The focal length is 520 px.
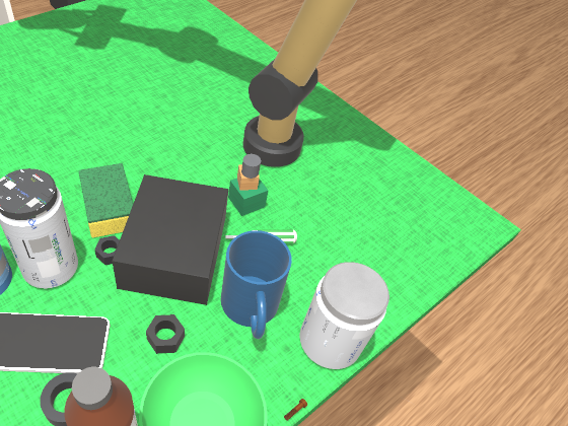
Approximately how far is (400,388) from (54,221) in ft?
3.817

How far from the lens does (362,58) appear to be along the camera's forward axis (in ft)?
8.093

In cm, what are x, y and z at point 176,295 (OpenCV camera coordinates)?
(-13.1, 10.1, 61.8)

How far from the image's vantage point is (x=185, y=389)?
0.549 metres

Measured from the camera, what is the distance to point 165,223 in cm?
62.1

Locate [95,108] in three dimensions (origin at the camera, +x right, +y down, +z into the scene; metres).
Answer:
(-0.312, -0.174, 0.829)

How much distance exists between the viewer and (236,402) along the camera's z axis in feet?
1.802

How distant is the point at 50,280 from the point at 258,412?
0.288 meters

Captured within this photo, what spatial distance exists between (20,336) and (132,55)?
0.578 m

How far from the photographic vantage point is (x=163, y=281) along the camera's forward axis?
0.597 m

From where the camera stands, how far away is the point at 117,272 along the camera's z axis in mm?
592

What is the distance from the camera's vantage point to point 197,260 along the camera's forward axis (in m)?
0.594

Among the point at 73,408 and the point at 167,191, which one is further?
the point at 167,191

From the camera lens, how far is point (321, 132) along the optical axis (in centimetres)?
87.3

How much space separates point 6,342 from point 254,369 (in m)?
0.281

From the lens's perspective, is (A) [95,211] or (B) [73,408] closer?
(B) [73,408]
